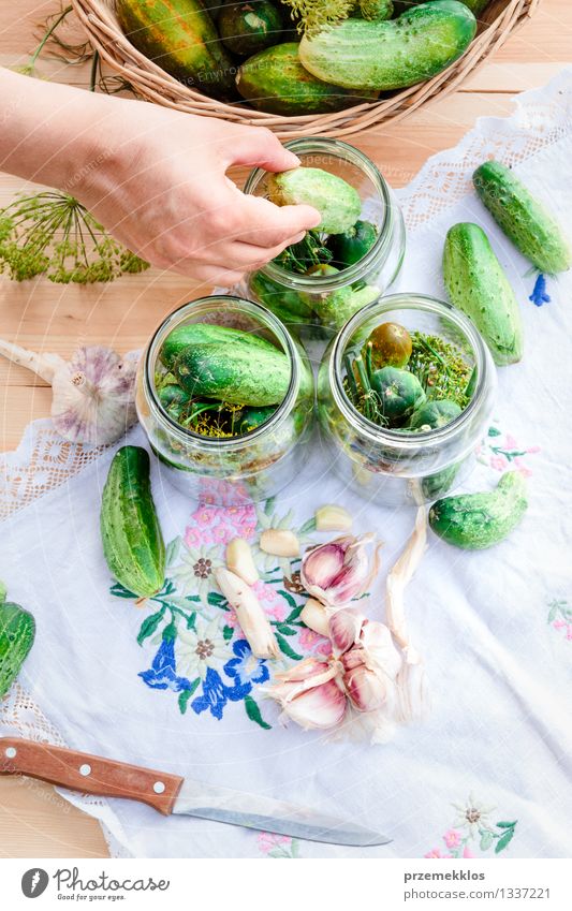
**From the image, estimate how long the green cucumber at column 132, row 524 really is.
A: 84 mm B: 49 mm**
A

**For this image, determine the depth of the jar with dill at column 406, row 399.
A: 676 mm B: 174 mm C: 88 mm D: 343 mm**
A

**How wide is the green cucumber at column 132, row 524, for grasping purposes?
A: 33 mm B: 14 mm C: 21 mm**
A

**To pick up the jar with dill at column 406, row 399, how wide is it across?
A: 92 mm B: 174 mm C: 327 mm**
A

**What width must the gripper clear to close on the glass jar at column 233, row 454?
A: 93 mm B: 20 mm C: 43 mm D: 200 mm**
A

**Is the breadth of the jar with cucumber at column 226, row 400 smaller than 60 mm?
A: No B: Yes**
A

